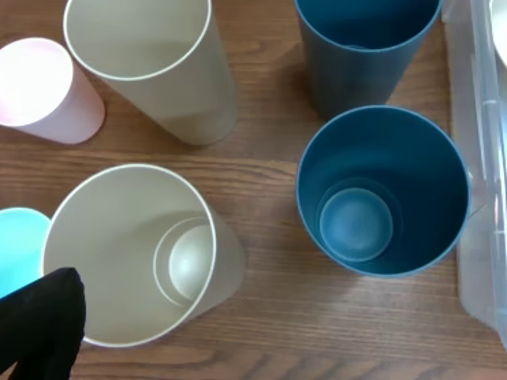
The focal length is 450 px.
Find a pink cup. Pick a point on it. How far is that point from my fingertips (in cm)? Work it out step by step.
Where the fingertips would meet: at (301, 292), depth ≈ 9.5 cm
Pink cup: at (37, 97), depth ≈ 36.5 cm
Ahead = object depth - fingertip depth = 36.5 - 9.5 = 27.0 cm
Right of the fingertips ≈ -22.1 cm
Down from the fingertips ≈ -6.5 cm
Total distance = √(ahead² + right² + down²) = √(27.0² + (-22.1)² + (-6.5)²) = 35.5 cm
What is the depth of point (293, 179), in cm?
40.2
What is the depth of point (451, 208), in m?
0.248
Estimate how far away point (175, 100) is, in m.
0.292
